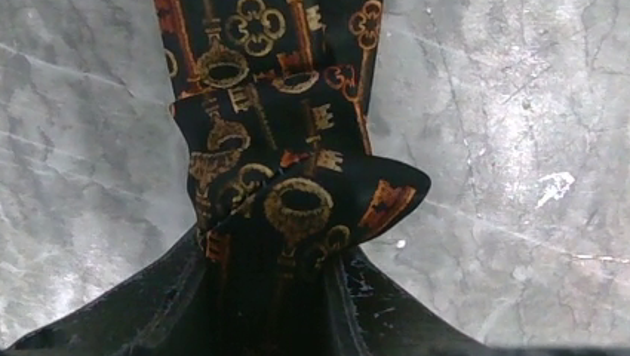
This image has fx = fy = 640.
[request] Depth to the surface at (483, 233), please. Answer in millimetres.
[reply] Its depth is about 160 millimeters.
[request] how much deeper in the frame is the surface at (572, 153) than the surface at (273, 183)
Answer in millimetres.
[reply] Around 48 millimeters deeper.
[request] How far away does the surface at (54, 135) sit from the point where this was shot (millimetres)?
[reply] Roughly 144 millimeters from the viewpoint.
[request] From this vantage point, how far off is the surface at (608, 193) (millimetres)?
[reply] It's roughly 158 millimeters from the lens.
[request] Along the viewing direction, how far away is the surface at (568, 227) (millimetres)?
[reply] 161 millimeters, roughly.
